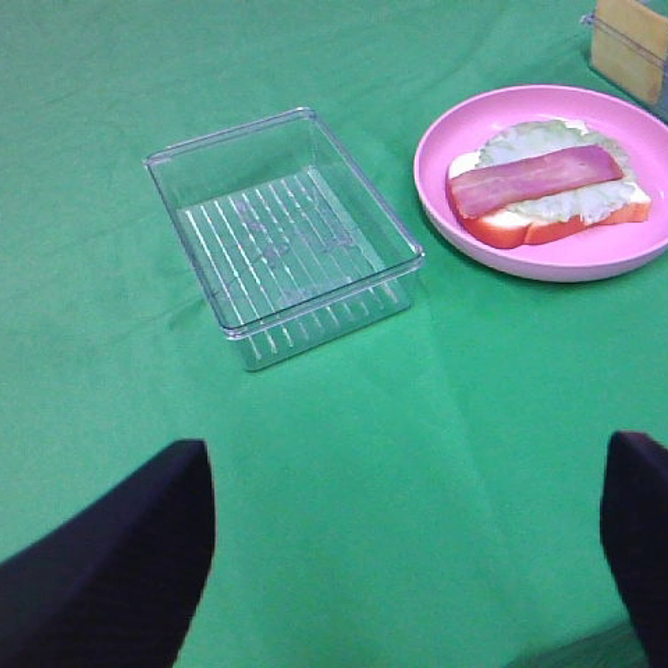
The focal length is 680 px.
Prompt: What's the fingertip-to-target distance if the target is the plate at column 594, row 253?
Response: 401 millimetres

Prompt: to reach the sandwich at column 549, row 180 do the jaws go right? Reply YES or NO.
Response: YES

